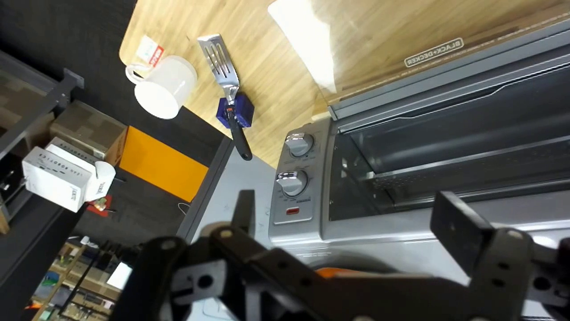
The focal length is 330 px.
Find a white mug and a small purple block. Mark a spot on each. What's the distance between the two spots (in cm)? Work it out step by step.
White mug: at (163, 89), depth ≈ 49.4 cm
Small purple block: at (244, 106), depth ≈ 55.9 cm
Offset in the image plane ≈ 11.5 cm
Depth offset = 55.9 - 49.4 = 6.5 cm
Distance = √(offset in the image plane² + depth offset²) = √(11.5² + 6.5²) = 13.2 cm
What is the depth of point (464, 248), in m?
0.13
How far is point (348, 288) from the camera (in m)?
0.08
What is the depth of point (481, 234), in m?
0.12
